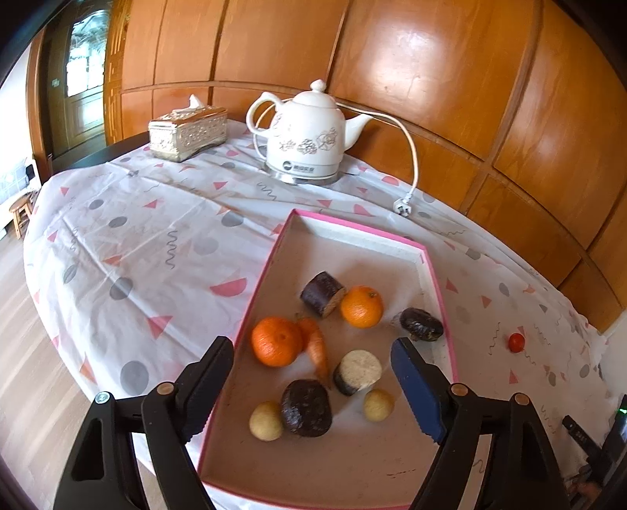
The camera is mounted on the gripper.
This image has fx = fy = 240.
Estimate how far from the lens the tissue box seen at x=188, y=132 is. The depth is 39.7 centimeters.
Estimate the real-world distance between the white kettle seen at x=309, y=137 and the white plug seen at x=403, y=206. roughly 20.4 centimeters
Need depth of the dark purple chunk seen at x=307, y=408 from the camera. Close to 13.0 centimeters.
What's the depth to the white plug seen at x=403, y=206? The white plug seen at x=403, y=206 sits about 39.6 centimeters away.
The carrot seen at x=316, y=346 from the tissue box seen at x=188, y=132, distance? Somewhere around 49.3 centimeters.
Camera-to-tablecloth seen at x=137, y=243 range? It's roughly 24.3 centimeters from the lens.
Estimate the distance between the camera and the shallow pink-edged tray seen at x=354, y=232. About 30.4 centimeters from the camera.
